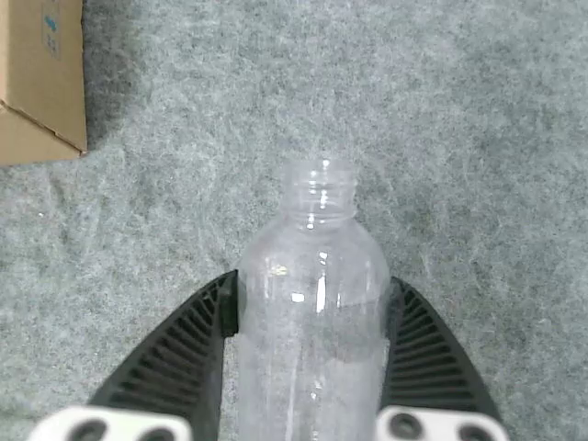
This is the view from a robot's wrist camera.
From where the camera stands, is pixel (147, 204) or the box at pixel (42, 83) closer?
The box at pixel (42, 83)
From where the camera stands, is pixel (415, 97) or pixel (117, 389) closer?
Pixel (117, 389)
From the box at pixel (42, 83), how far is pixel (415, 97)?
Approx. 15.2 centimetres
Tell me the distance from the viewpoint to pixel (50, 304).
Approx. 17.8 centimetres
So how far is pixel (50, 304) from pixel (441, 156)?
Approx. 18.2 centimetres
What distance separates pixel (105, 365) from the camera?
Approx. 17.6 centimetres
